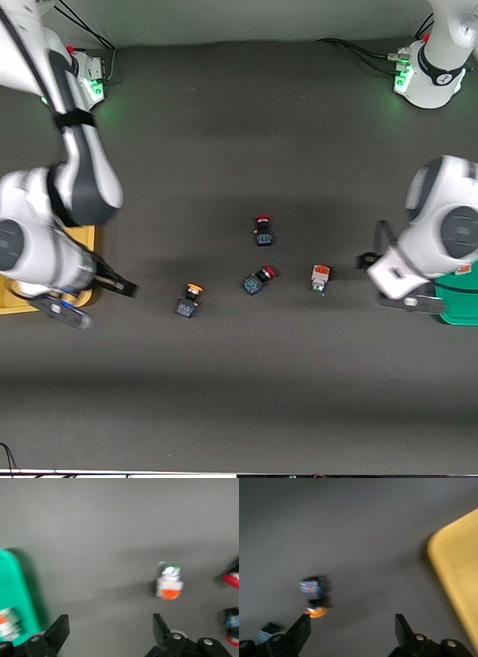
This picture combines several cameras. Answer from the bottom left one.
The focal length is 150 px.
Alignment to the green tray near 15,590, two components please: lateral and vertical.
8.2 inches to the left and 0.3 inches up
What's the remaining forward stroke to the green tray near 15,590?
roughly 5.3 inches
